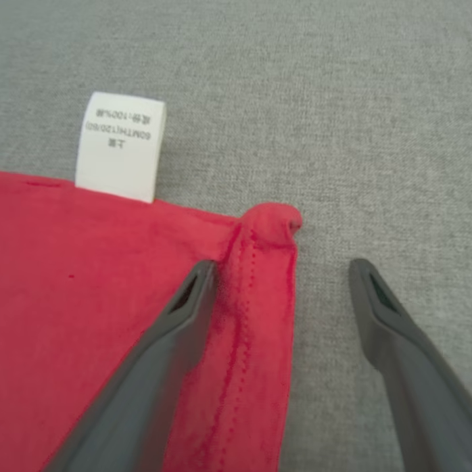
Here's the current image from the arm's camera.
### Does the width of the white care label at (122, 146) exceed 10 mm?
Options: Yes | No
Yes

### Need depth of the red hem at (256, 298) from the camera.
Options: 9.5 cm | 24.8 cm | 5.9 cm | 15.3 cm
9.5 cm

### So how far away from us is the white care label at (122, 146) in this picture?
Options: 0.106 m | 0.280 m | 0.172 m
0.106 m

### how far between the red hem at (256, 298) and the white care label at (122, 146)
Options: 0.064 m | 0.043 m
0.064 m

